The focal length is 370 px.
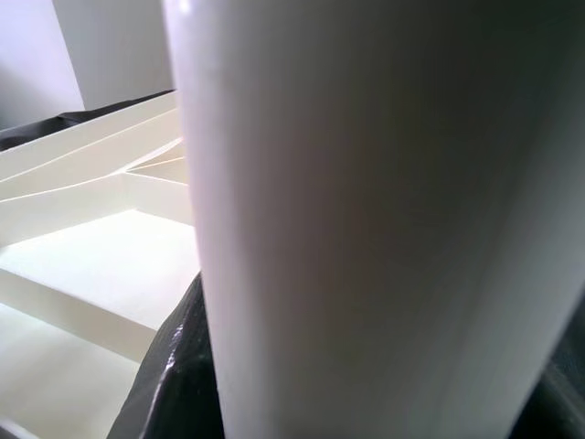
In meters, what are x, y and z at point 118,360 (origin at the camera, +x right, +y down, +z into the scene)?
(-0.081, 0.068, 0.169)

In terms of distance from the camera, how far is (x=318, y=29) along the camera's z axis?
0.04m

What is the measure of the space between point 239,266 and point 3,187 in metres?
0.29

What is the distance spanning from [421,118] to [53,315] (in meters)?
0.22

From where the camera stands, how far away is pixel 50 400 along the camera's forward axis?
15.0 cm

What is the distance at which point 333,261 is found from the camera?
49mm

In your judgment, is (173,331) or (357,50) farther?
(173,331)

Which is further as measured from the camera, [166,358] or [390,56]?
[166,358]

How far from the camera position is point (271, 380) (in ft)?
0.20

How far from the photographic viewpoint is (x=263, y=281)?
5.4 cm

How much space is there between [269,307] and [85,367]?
15.1 cm

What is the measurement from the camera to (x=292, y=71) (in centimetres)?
4.3

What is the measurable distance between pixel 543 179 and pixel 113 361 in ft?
0.59

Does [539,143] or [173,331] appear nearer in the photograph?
[539,143]

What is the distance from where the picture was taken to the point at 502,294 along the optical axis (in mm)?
54

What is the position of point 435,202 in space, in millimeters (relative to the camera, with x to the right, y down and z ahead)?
(17, -1, 45)

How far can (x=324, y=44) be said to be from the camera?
41mm

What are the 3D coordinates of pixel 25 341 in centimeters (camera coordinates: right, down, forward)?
(-12.9, 6.1, 17.6)

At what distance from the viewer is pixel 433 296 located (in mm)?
51
